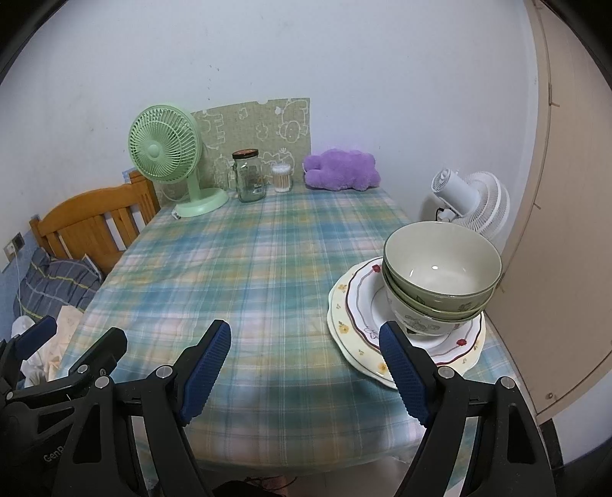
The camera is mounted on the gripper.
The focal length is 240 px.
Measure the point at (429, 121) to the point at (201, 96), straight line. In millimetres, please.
Close to 736 mm.

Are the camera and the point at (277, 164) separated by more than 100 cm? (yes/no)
no

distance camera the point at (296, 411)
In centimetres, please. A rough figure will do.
21 cm, roughly.

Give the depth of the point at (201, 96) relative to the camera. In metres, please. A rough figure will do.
0.53 m.

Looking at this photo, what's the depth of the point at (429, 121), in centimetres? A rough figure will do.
That's 61 cm.

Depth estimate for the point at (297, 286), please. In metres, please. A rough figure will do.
That's 0.36 m.

